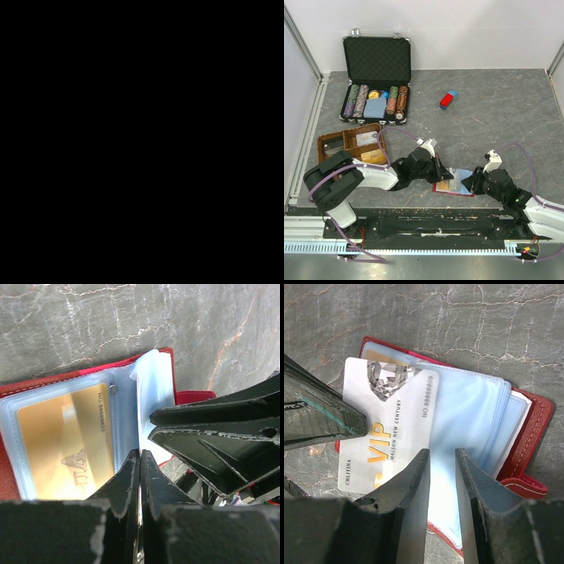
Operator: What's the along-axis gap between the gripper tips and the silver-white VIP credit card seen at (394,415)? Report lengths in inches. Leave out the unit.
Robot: 0.8
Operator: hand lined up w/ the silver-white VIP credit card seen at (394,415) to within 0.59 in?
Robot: no
